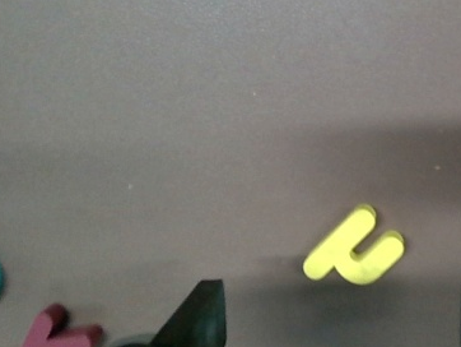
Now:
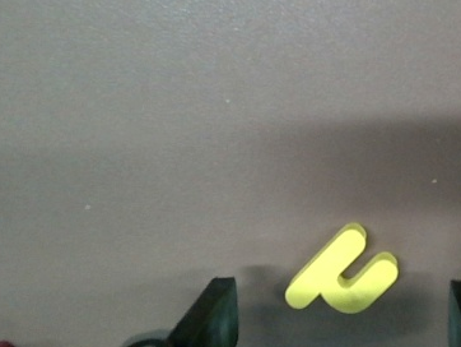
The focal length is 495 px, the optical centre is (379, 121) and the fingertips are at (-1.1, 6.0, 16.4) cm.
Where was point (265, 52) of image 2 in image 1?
[288, 51]
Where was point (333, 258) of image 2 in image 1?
[345, 234]
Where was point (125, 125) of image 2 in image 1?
[164, 115]
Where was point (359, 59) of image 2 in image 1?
[371, 57]
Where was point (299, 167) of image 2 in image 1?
[317, 153]
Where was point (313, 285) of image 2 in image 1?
[328, 258]
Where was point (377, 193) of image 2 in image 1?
[387, 178]
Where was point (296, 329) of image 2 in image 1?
[311, 299]
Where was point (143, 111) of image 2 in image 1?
[179, 102]
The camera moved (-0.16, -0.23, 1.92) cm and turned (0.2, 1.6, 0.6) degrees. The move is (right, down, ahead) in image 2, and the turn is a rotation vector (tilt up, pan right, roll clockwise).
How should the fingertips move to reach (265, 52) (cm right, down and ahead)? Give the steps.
Same point in image 1: (288, 51)
Lens distortion: small
Corrected for the turn = (288, 51) rotated by (-0.2, -1.6, -0.6) degrees = (273, 53)
Parallax in x = 273 - 265 = 8 px, too small to triangulate
Depth ≈ 15.8 cm
Right of the camera = (x - centre x) · depth / focal length = (265 - 379) · 15.8 / 495 = -3.6 cm
Down from the camera = (y - centre y) · depth / focal length = (52 - 121) · 15.8 / 495 = -2.2 cm
Offset = (right, down, depth) - fingertips = (-3.6, -2.2, 15.8) - (-1.1, 6.0, 16.4) = (-2.5, -8.2, -0.6) cm
Between the fingers? no
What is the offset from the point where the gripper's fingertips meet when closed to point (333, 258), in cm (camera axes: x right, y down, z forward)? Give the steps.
Same point in image 1: (345, 234)
Lens distortion: small
Corrected for the turn = (345, 234) rotated by (-0.2, -1.6, -0.6) degrees = (332, 237)
Parallax in y = 237 - 258 = -21 px
Pixels from centre = 237 - 121 = 116 px
Depth = (focal length · move down - pixels from centre · move ahead) / parallax = (495 · (-0.23) - 116 · 1.92) / (-21) = (-113.85 - 222.72) / (-21) = -336.57 / (-21) = 16.0 cm
Right of the camera = (x - centre x) · depth / focal length = (333 - 379) · 16.0 / 495 = -1.5 cm
Down from the camera = (y - centre y) · depth / focal length = (258 - 121) · 16.0 / 495 = 4.4 cm
Offset = (right, down, depth) - fingertips = (-1.5, 4.4, 16.0) - (-1.1, 6.0, 16.4) = (-0.4, -1.6, -0.4) cm
Between the fingers? maybe
